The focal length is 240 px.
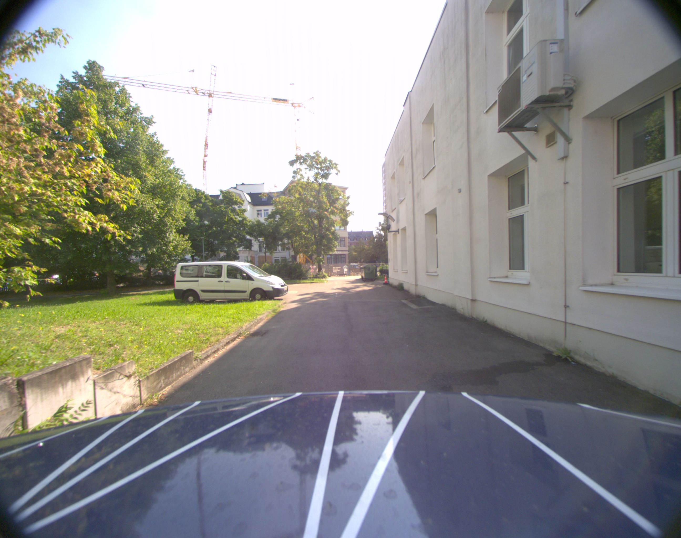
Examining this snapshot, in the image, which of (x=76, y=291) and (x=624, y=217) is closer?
(x=624, y=217)

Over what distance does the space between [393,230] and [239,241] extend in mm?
18237

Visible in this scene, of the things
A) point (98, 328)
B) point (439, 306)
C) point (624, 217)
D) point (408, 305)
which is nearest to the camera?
point (624, 217)

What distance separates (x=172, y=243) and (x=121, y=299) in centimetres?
433

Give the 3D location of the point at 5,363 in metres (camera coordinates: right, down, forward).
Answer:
(-3.51, 0.95, 2.49)

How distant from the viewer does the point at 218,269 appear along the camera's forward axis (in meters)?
11.9

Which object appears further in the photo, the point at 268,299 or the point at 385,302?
the point at 268,299

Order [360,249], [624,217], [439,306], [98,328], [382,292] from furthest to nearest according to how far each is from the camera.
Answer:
[360,249], [382,292], [439,306], [98,328], [624,217]

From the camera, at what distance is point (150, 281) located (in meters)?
22.4

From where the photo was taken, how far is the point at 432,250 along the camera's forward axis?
9.08 metres

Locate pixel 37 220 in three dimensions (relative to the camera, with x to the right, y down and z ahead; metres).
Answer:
(-4.53, -0.76, 3.56)

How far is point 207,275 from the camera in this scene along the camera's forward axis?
12.0 m

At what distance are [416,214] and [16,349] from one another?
10668 millimetres

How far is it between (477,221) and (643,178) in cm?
280

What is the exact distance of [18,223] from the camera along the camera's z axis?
3.46m

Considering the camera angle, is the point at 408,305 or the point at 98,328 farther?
the point at 408,305

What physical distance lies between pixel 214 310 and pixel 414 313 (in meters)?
6.82

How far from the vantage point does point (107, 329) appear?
531 centimetres

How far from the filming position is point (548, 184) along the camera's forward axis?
3.70 m

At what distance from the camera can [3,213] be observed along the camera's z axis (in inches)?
141

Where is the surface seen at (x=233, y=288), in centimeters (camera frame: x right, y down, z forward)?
(-464, 70, 1024)

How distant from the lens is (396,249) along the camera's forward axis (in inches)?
584

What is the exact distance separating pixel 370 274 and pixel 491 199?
1497 centimetres
